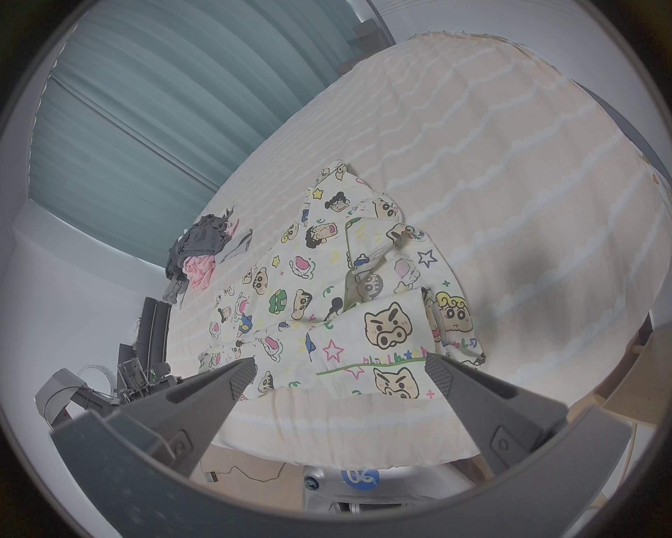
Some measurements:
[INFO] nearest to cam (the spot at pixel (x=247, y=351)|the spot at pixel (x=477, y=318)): the spot at pixel (x=477, y=318)
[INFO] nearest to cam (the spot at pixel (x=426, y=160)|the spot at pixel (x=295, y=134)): the spot at pixel (x=426, y=160)
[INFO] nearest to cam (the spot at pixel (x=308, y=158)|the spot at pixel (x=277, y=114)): the spot at pixel (x=308, y=158)
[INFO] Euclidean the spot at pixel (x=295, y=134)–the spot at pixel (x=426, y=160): 26.5 inches
